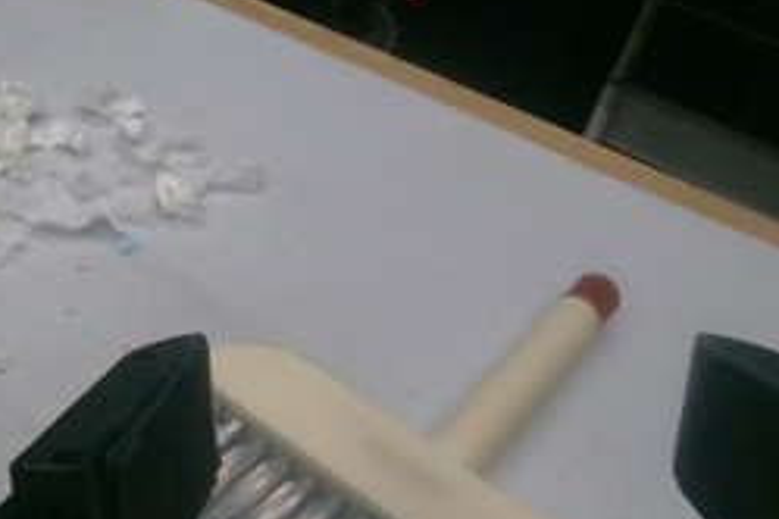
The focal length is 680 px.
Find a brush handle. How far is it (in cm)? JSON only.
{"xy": [480, 429], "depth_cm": 24.7}
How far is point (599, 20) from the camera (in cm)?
156.9
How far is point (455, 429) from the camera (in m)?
0.244
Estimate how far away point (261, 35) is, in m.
0.486
